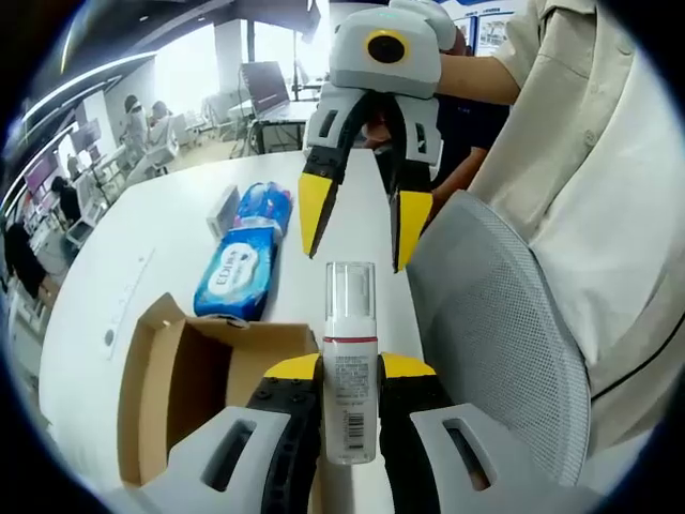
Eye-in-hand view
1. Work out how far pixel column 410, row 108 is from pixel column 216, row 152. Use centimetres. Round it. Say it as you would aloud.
Three hundred seventy-four centimetres
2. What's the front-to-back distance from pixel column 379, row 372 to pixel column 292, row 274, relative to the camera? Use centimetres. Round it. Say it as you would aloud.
Twenty-six centimetres
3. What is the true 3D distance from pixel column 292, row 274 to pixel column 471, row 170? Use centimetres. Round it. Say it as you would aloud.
Sixty-one centimetres
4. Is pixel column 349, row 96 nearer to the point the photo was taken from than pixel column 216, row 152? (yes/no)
Yes
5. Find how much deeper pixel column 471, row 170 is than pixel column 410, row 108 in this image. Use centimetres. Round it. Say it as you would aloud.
Forty-seven centimetres
